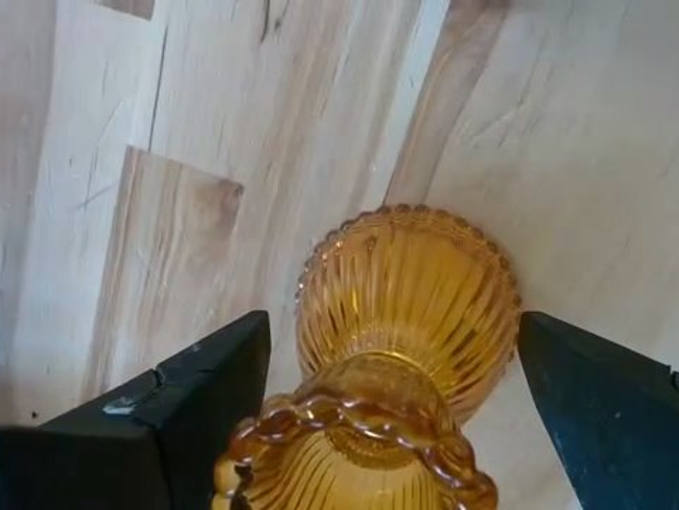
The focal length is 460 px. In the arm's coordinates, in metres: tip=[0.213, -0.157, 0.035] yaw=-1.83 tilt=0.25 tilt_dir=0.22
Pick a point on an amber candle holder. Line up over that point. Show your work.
Amber candle holder: pixel (354, 444)
Where the gripper would land: (395, 339)
Error right in the picture: about -0.007 m
Error up in the picture: about -0.010 m
Picture right, in the arm's axes = (cos(yaw), sin(yaw)) = (cos(-1.83), sin(-1.83)) = (-0.256, -0.967)
Picture up, in the arm's axes = (-sin(yaw), cos(yaw)) = (0.967, -0.256)
Move = error right * picture right + error up * picture up = -0.007 * (-0.256, -0.967) + (-0.010) * (0.967, -0.256) = (-0.008, 0.009) m
Goal = tip + move = (0.213, -0.157) + (-0.008, 0.009) = (0.205, -0.148) m
Distance to move = sqrt((-0.008)^2 + 0.009^2) = 0.012 m
Lined up to begin with (within 0.02 m)? 0.012 < 0.02, so yes
